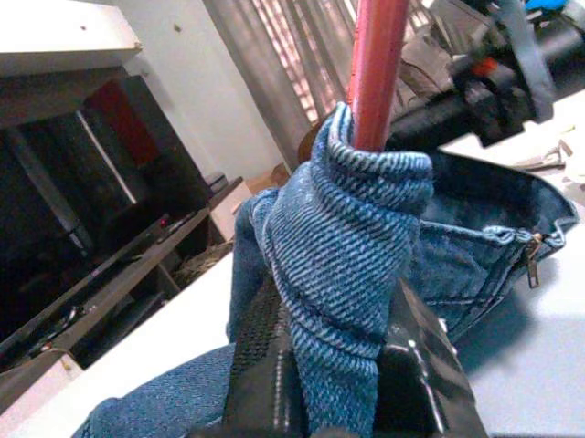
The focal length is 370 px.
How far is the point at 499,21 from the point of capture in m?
0.201

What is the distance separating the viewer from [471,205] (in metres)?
0.297

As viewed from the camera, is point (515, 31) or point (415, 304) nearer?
point (415, 304)

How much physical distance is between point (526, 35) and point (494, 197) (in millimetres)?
131

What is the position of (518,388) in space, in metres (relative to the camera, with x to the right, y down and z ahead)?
(0.143, 0.109, 0.237)

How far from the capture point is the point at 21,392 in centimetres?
100.9

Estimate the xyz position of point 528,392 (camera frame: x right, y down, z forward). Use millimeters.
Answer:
(146, 109, 232)

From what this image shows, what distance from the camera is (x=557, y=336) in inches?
10.06

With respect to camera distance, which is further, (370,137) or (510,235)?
(510,235)

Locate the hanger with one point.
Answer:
(375, 64)

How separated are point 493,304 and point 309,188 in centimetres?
23.4

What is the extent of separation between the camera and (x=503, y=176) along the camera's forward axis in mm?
281

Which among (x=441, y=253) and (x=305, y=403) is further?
(x=441, y=253)

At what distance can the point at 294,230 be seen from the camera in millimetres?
61

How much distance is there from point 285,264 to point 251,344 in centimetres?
1.5

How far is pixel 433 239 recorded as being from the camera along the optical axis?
0.712 feet

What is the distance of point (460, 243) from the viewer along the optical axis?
220mm

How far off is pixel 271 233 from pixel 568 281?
0.318 m
